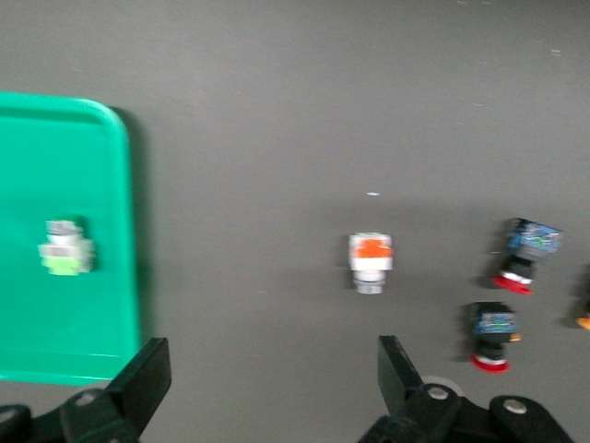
[request] Determine whether pixel (428, 397) or the green tray near (111, 149) is closer to the camera.
[reply] pixel (428, 397)
[request] depth of the green button near (65, 255)
In mm, please. A rough figure will do.
[reply] 382 millimetres
[request] What's the distance from my viewpoint to pixel (375, 229), in mm? A rough figure will do.
[reply] 398 millimetres
[request] distance camera pixel (72, 193)
In mm, please. A rough figure will do.
[reply] 393 millimetres
[request] What's the depth to pixel (29, 180), in mm? A rough figure will do.
[reply] 391 millimetres
[request] How far from pixel (373, 410) is the green tray near (111, 149), in mm? A rough figure will do.
[reply] 446 millimetres
[request] Determine whether pixel (5, 199) or pixel (373, 410) is closer to the camera.
[reply] pixel (5, 199)
